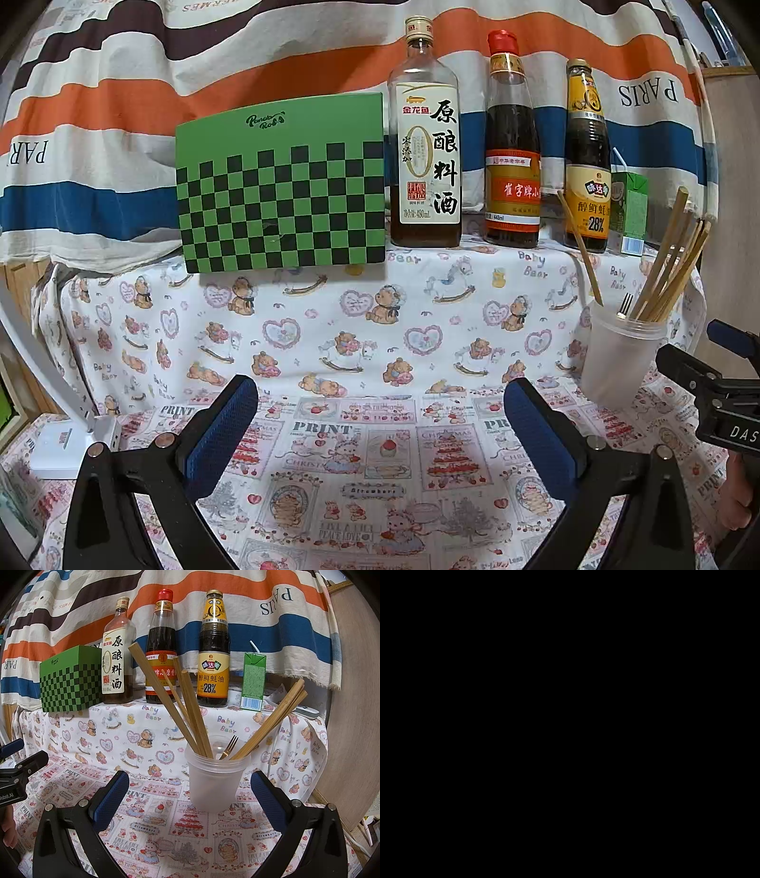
* **pixel 126,623 depth estimate:** 0.223 metres
* **the plastic cup at 215,781 depth estimate:** 0.176 metres
* **distance camera to pixel 249,644:** 0.258 metres
* **the fork at 228,748 camera depth:** 0.243 metres
* **which nearer pixel 79,643 or the bench at 166,831:** the bench at 166,831
* **nearest pick (pixel 199,836, pixel 145,818):** pixel 199,836
